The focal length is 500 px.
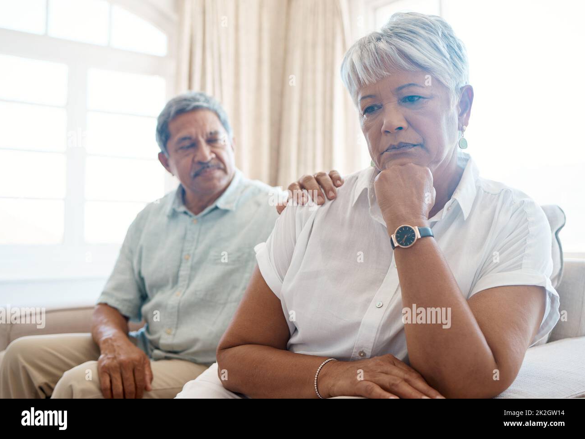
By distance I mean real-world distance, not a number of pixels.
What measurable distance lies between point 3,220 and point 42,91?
803mm

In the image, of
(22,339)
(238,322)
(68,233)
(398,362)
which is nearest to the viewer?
(398,362)

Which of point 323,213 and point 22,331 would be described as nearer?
point 323,213

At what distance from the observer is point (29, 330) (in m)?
1.83

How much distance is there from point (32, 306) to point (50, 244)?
127 cm

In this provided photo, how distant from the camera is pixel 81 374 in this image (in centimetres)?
143

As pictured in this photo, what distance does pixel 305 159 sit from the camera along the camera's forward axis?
3.41 meters

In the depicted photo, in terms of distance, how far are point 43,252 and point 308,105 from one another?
1916 mm

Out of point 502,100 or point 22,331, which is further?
point 502,100

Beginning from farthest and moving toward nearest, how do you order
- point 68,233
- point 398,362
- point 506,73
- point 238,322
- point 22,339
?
point 68,233
point 506,73
point 22,339
point 238,322
point 398,362

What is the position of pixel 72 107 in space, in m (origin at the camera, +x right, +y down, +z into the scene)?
(-1.35, -0.69, 3.09)

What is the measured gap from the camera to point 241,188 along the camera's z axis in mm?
1855

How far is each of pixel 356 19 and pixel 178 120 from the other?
1.96m

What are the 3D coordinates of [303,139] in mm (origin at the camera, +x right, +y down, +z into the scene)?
(75, -541, 3424)

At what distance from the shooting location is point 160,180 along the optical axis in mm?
3386

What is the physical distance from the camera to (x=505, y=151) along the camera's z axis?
2.58 m

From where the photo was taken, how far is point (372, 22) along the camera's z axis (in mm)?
3359

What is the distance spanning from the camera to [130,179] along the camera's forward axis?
10.8ft

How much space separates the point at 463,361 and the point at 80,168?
2826 mm

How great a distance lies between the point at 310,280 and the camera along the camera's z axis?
108 cm

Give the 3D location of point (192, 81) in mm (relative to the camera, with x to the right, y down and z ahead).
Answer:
(-638, -883, 3223)

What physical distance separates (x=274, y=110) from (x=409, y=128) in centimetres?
275
